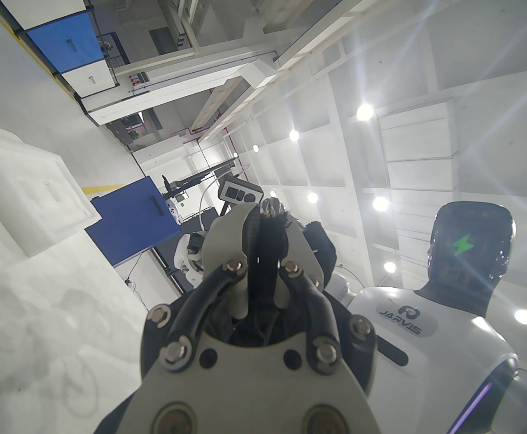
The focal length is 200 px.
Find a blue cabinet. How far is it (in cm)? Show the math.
Pixel: (127, 221)
Endpoints: (113, 192), (144, 250)
Apparent size = √((144 − 113)² + (250 − 192)²) = 66 px
Physical size ≈ 40.6 cm
Depth = focal length × physical size ÷ apparent size = 200 × 40.6 ÷ 66 = 123.0 cm
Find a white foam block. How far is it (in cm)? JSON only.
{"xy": [38, 196], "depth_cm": 33.6}
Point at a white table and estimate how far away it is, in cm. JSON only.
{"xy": [61, 328], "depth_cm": 27.3}
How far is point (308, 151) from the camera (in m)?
4.487
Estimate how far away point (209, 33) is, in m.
4.316
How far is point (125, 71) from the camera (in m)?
3.746
